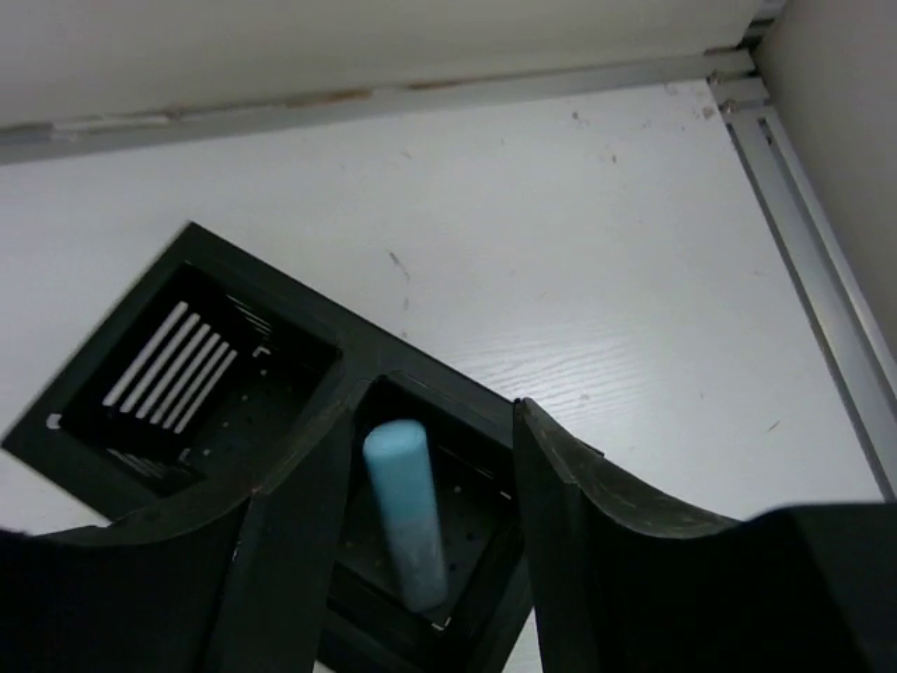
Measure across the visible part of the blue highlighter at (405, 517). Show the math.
Real size ≈ 2.2 cm
Edges: (382, 521), (437, 512)
Size in the image = √((437 − 382)² + (521 − 512)²) = 56 px
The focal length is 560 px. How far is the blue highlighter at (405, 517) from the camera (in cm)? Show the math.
Distance = focal length × real size ÷ size in the image = 560 × 2.2 ÷ 56 = 22.0 cm
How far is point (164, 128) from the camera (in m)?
0.39
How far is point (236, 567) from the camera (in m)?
0.07
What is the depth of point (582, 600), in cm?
6.8
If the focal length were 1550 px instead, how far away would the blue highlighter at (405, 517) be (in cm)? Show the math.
Distance = focal length × real size ÷ size in the image = 1550 × 2.2 ÷ 56 = 60.9 cm
